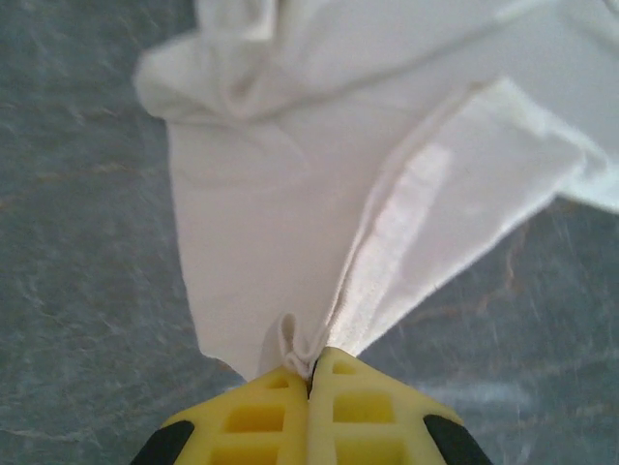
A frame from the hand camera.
Q: the spot at pixel (252, 405) further than 10 centimetres from cam
Return a boolean.
A: False
Q: the spot at pixel (187, 153) further than 10 centimetres from cam
Return a boolean.
A: True
Q: the spot at pixel (221, 85) further than 10 centimetres from cam
Return a boolean.
A: True
Q: the spot at pixel (476, 451) further than 10 centimetres from cam
Return a boolean.
A: False
Q: the spot at pixel (313, 397) further than 10 centimetres from cam
Return a boolean.
A: False
Q: the spot at pixel (492, 183) further than 8 centimetres from cam
Return a boolean.
A: True
Q: What is the distance between the spot at pixel (492, 183) and the spot at pixel (310, 253), measured point to point (cm)? Answer in a sentence.
A: Measured in 3D, the distance from the spot at pixel (492, 183) to the spot at pixel (310, 253) is 9.3 centimetres.
